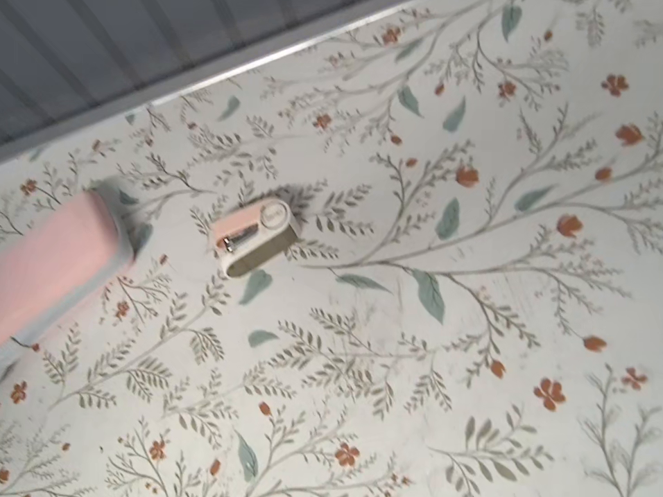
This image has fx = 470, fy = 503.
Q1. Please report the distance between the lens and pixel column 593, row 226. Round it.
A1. ~0.31 m

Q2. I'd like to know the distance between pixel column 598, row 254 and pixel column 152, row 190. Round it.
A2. ~0.35 m

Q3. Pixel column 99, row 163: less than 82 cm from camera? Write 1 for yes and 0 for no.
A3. 1

